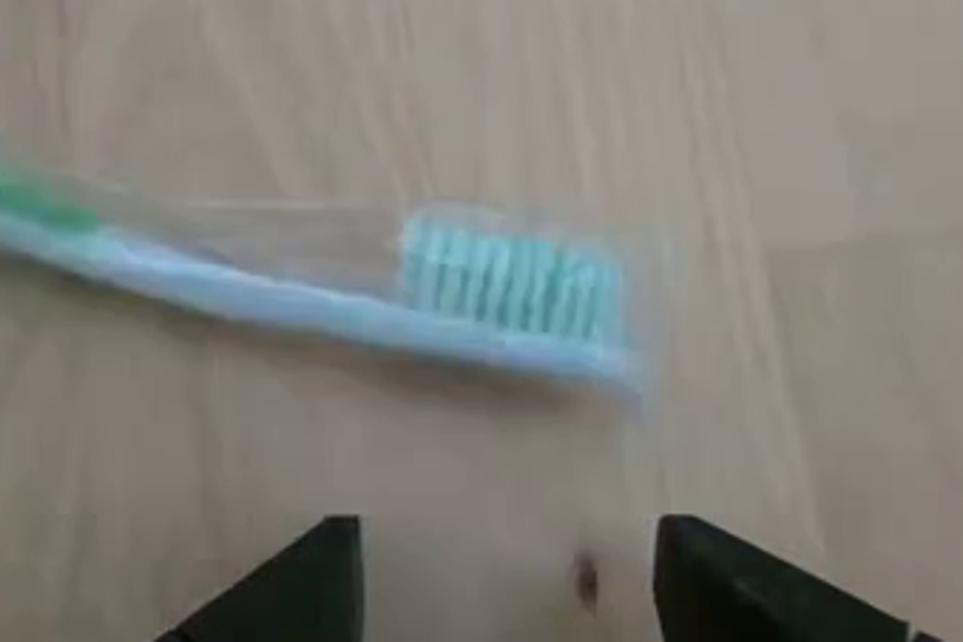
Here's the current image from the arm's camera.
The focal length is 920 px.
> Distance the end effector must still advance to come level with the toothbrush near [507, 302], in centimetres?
1.8 cm
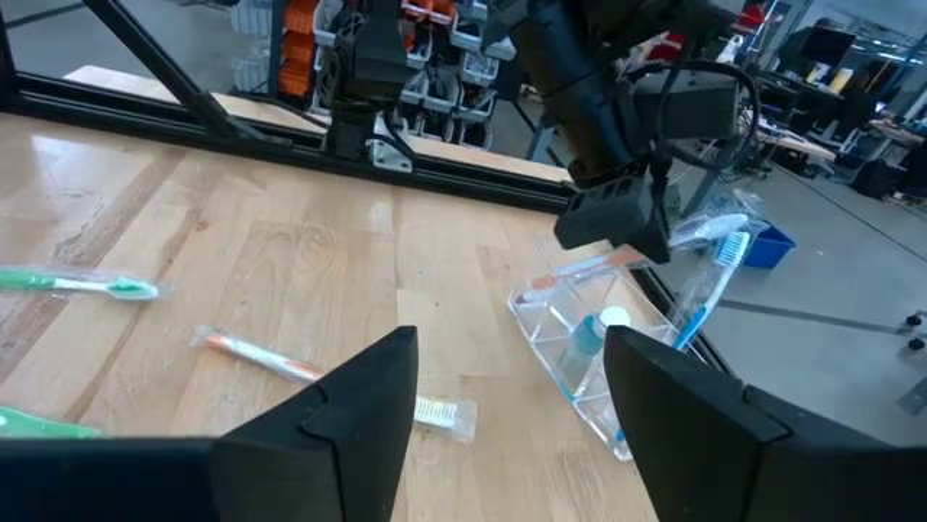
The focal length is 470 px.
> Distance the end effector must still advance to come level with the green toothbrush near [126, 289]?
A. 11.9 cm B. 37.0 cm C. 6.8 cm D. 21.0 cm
D
